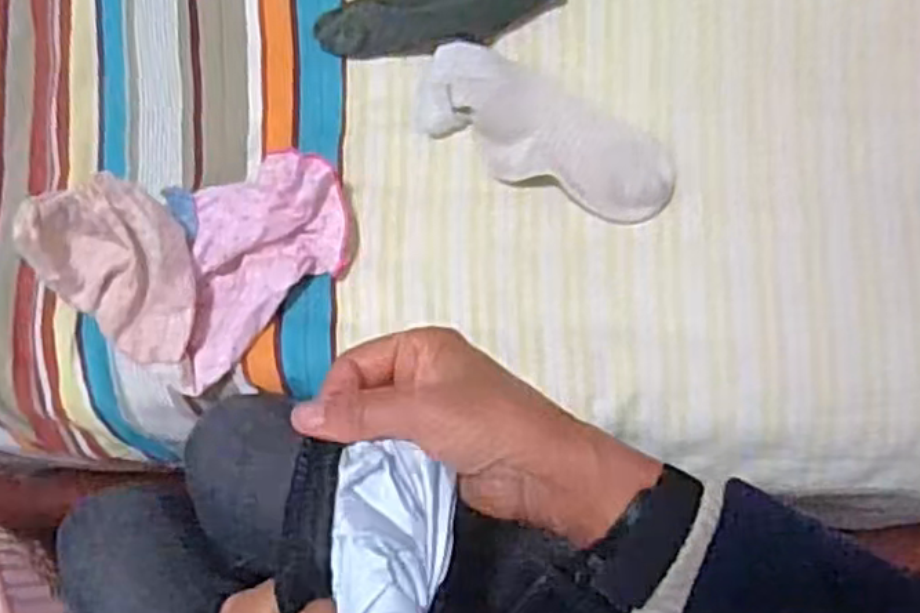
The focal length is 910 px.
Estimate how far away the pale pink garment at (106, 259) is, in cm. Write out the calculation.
Edge pixels: (19, 209), (186, 356)
Actual size ≈ 13.6 cm
Size in the image = √((186 − 19)² + (356 − 209)²) = 222 px
Depth = focal length × actual size / size in the image = 910 × 13.6 / 222 = 55.7 cm
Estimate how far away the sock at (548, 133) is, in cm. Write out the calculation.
Edge pixels: (423, 75), (671, 200)
Actual size ≈ 17.8 cm
Size in the image = √((671 − 423)² + (200 − 75)²) = 278 px
Depth = focal length × actual size / size in the image = 910 × 17.8 / 278 = 58.3 cm
